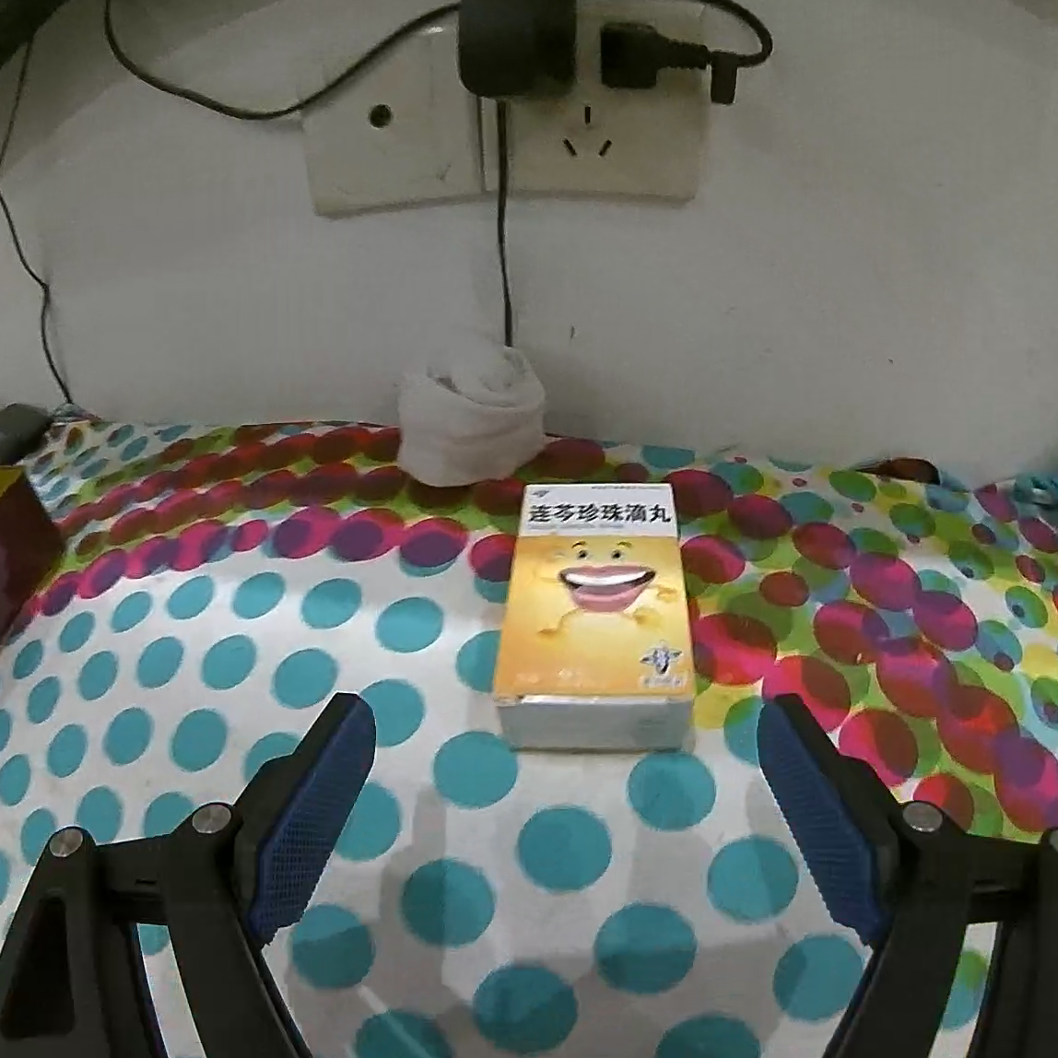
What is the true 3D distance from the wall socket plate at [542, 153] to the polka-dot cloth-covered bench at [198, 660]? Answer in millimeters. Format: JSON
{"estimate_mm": 234}

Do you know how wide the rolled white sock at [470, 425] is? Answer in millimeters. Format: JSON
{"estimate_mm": 71}

